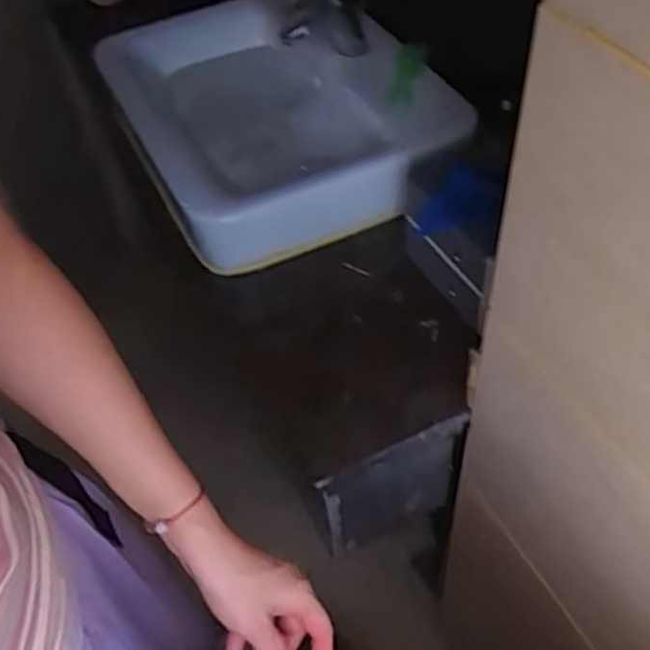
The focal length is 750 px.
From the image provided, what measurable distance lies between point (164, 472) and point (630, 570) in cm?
43.5

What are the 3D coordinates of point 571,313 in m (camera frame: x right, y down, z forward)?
(0.193, -0.009, 0.587)

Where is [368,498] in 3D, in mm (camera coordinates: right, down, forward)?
(50, 202, 881)

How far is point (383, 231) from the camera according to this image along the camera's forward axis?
106.4 cm

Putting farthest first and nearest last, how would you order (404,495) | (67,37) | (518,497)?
(67,37)
(404,495)
(518,497)

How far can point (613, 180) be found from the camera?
49.7cm

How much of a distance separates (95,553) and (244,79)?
91.6 centimetres

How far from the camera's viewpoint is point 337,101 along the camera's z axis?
3.689ft

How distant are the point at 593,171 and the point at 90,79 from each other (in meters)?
1.371

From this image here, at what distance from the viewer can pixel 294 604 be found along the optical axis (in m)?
0.541

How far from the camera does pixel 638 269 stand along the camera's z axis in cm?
50.7

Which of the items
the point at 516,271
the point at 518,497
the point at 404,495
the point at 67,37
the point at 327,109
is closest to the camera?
the point at 516,271

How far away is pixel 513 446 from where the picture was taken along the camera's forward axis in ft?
2.567

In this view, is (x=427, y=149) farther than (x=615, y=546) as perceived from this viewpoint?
Yes

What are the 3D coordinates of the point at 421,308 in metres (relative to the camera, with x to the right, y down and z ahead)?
(0.121, -0.021, 0.941)

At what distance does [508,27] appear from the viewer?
133.0 centimetres

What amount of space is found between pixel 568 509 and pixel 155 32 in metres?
1.025

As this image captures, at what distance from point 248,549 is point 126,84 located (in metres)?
0.847

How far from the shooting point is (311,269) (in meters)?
1.016

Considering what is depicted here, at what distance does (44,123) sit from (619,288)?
59.04 inches

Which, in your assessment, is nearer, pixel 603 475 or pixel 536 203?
pixel 536 203

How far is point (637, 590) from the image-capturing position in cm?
67.8

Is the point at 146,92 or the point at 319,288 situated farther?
the point at 146,92
